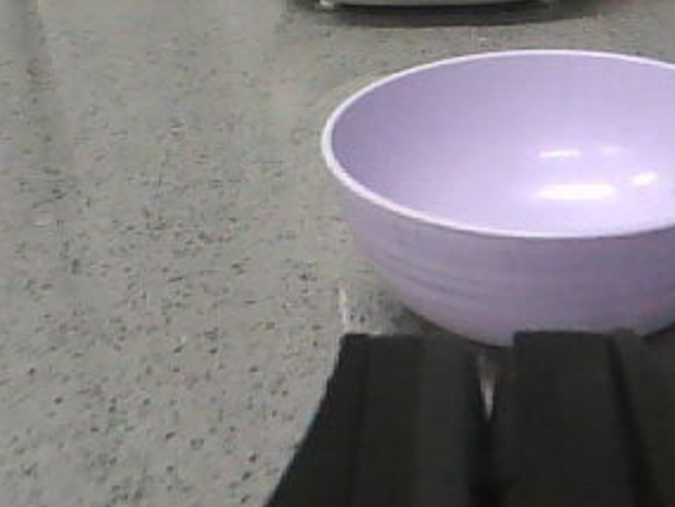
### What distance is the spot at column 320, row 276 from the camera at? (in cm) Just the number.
38.8

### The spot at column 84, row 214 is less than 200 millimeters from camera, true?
no

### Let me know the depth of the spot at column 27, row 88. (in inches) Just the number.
22.3

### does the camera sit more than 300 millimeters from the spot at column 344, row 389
no

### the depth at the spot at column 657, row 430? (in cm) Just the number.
9.3

